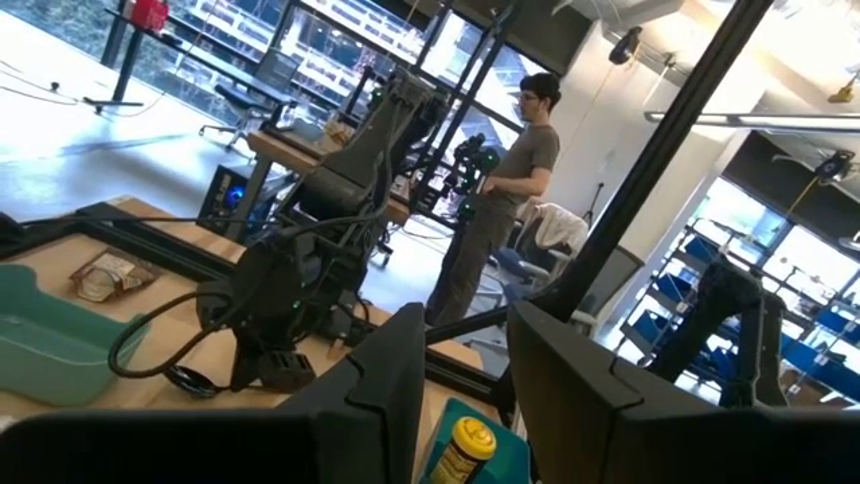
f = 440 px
The yellow-lidded jar @ (470, 449) within 0.8 m of the fingers' ends? Yes or no? Yes
